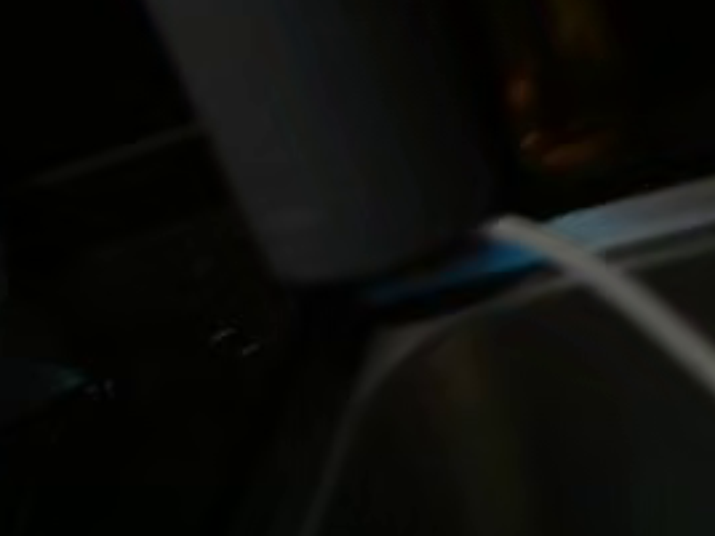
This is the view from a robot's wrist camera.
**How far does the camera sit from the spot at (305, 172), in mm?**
About 434 mm

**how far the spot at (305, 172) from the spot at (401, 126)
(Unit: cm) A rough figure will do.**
About 4 cm

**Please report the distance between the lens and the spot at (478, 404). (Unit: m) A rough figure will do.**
About 0.45 m

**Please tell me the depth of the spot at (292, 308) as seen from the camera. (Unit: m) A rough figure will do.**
About 0.45 m

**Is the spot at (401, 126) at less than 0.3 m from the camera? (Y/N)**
N

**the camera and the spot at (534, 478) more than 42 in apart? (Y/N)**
N

